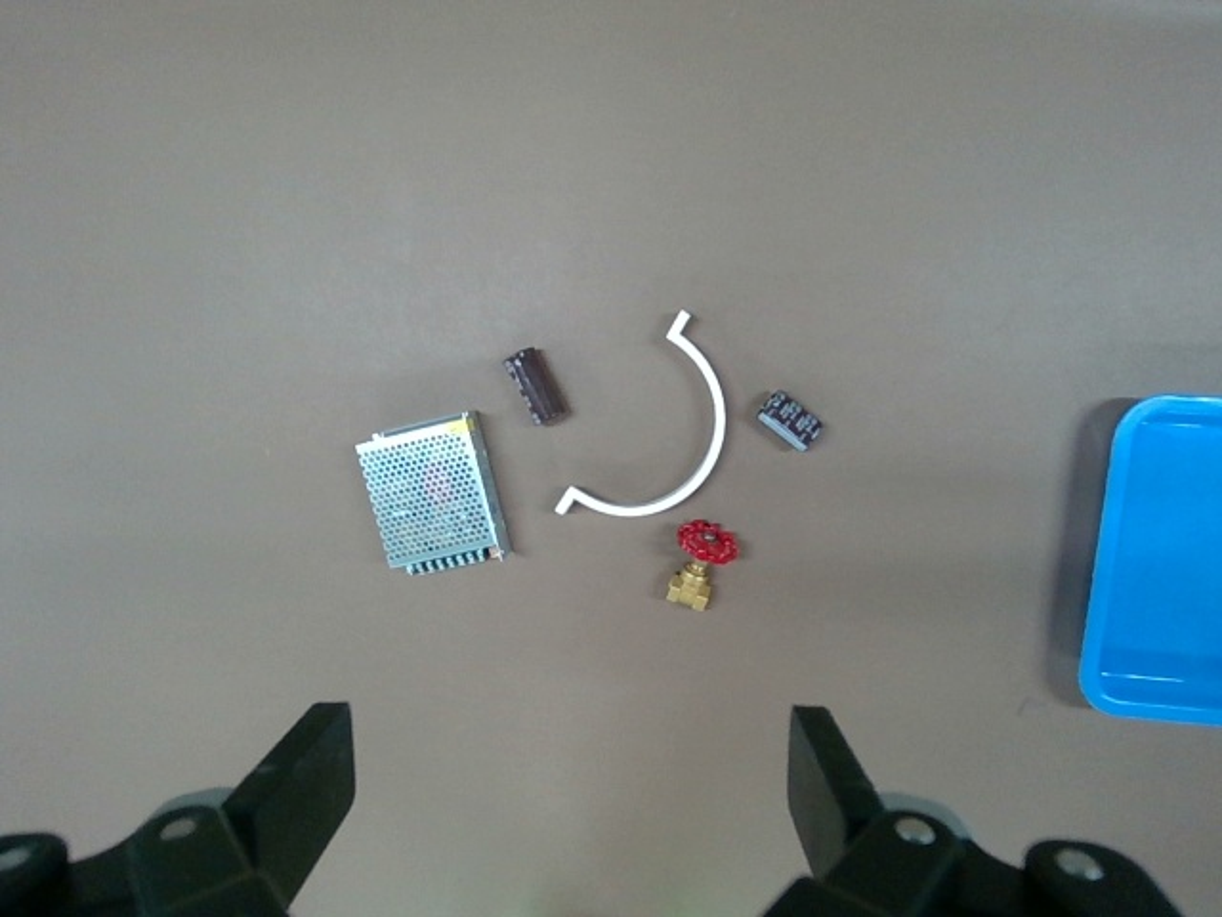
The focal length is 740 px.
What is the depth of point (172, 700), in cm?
70.7
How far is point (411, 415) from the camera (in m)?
0.650
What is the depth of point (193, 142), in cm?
63.5
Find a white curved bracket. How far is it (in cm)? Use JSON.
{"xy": [575, 495], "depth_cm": 62.7}
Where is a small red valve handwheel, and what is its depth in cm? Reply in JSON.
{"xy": [715, 545], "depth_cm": 61.4}
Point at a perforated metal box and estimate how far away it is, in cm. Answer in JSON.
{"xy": [426, 469], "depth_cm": 61.9}
